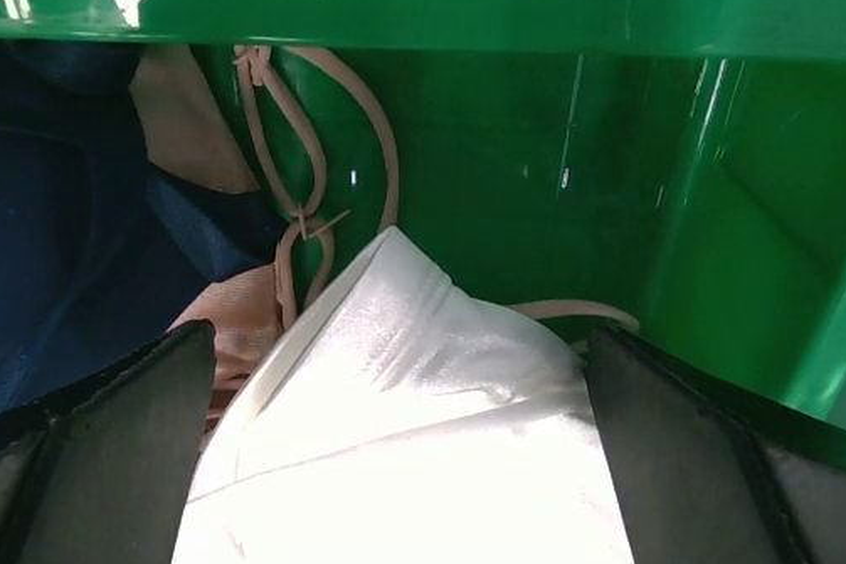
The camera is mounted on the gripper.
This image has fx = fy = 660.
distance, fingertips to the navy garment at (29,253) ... 7.8 cm
